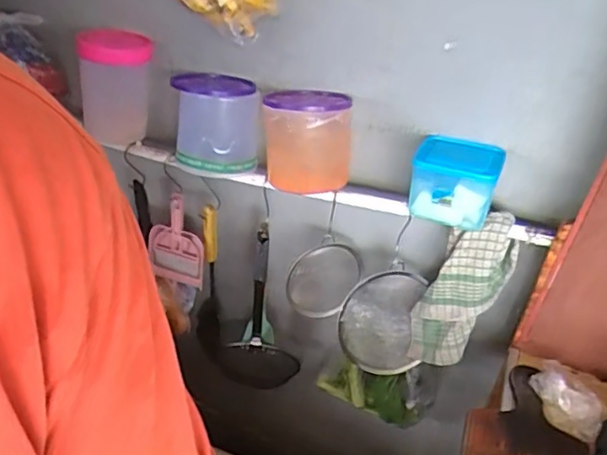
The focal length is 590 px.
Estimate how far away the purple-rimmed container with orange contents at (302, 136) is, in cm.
96.7
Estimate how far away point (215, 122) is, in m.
0.942
